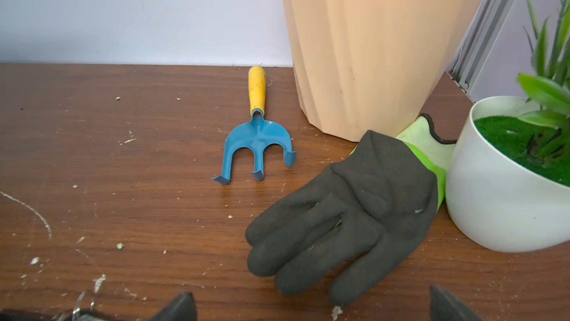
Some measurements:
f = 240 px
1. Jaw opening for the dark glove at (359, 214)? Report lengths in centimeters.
9.4
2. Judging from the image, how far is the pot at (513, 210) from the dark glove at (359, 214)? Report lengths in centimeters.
10.0
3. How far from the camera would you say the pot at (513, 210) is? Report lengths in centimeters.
16.1
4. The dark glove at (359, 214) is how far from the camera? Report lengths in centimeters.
19.6
